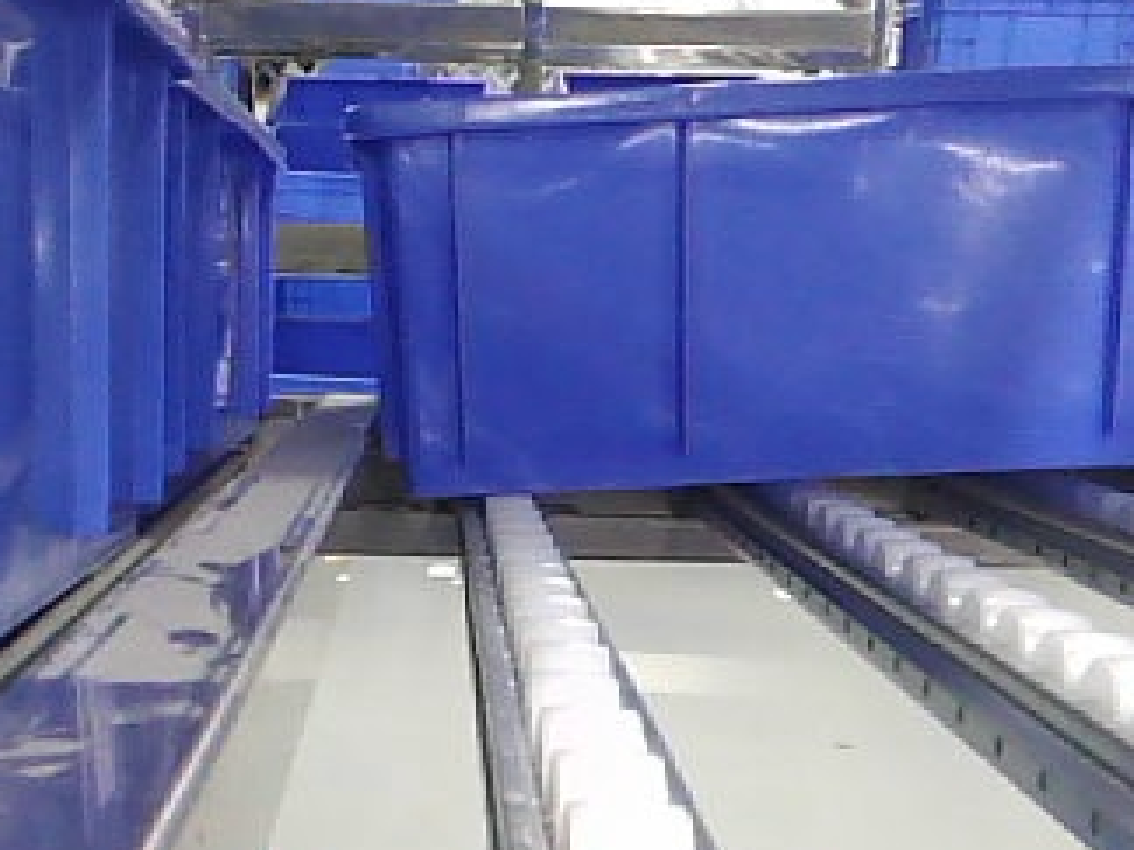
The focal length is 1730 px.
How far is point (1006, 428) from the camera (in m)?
0.76
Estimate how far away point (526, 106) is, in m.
0.73
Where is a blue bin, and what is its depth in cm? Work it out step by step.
Location: (995, 271)
Endpoints: (898, 78), (915, 469)
Size in the image = √((915 - 898)² + (469 - 78)²) = 391 px
Physical size ≈ 16.4 cm
Depth = focal length × physical size / size in the image = 1730 × 16.4 / 391 = 72.6 cm
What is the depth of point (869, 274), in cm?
74.6
